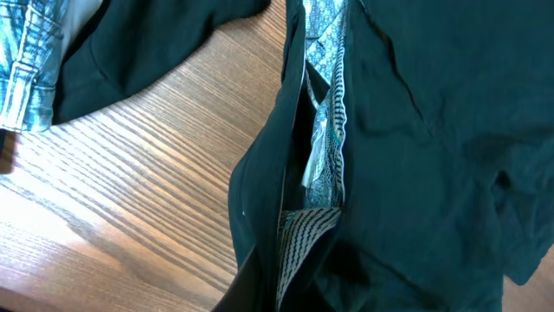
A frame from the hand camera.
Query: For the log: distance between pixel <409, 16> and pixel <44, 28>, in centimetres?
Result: 28.6
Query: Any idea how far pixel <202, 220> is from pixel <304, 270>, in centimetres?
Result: 23.0
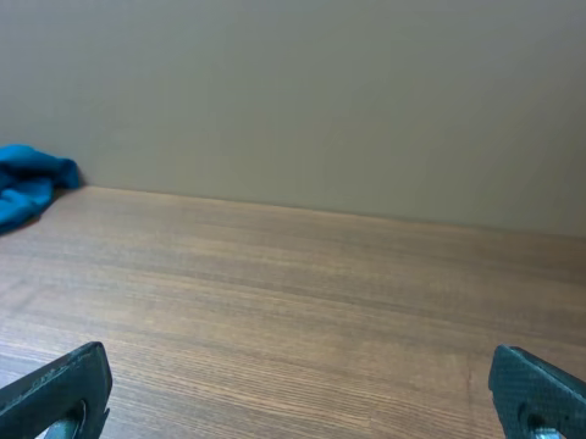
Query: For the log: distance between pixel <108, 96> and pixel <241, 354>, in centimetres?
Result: 49.5
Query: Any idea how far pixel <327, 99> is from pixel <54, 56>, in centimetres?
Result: 44.0
